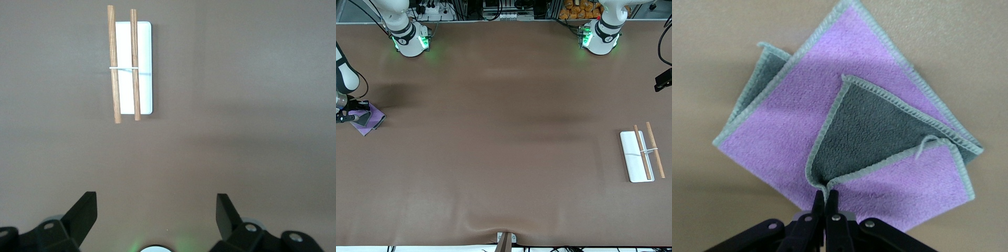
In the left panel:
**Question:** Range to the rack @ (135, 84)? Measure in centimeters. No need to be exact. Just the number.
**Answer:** 46

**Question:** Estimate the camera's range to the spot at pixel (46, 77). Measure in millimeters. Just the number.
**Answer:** 565

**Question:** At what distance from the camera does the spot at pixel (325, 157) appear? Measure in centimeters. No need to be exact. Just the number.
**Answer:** 59

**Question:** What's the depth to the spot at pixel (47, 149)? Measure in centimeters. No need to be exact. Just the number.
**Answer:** 61

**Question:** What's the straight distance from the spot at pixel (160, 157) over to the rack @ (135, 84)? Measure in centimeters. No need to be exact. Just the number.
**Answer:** 24

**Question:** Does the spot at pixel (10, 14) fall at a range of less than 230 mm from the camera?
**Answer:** no

